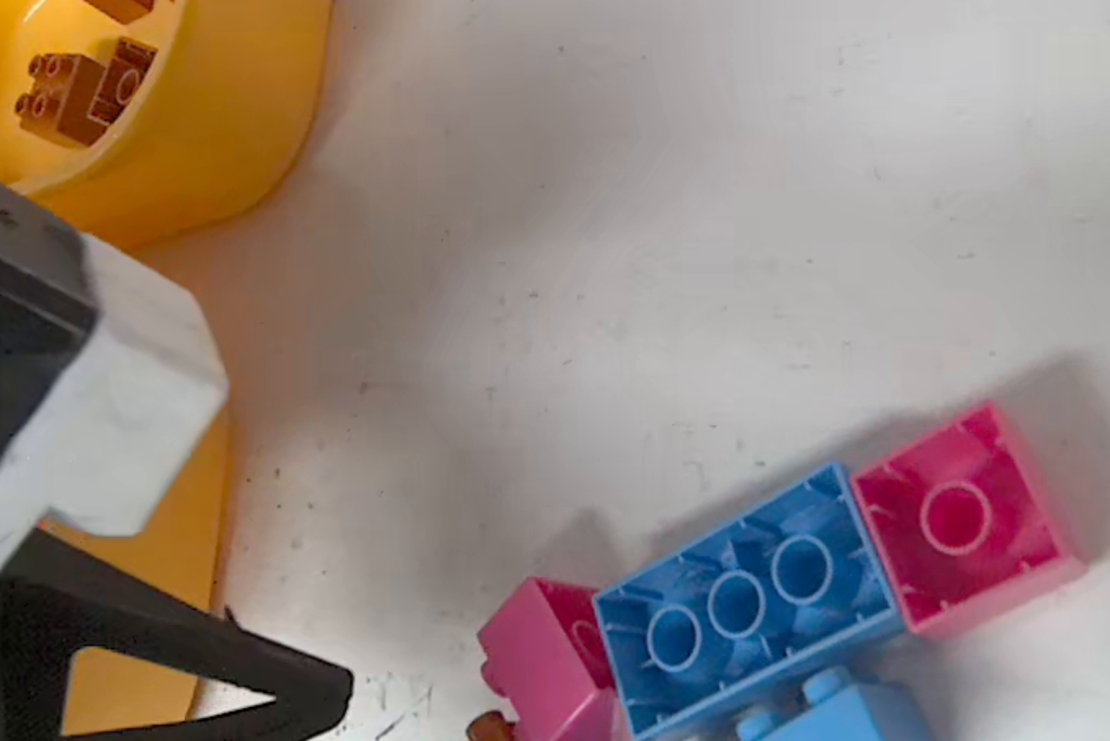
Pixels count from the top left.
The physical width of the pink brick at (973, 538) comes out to 32 millimetres.
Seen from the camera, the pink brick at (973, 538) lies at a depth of 208 millimetres.
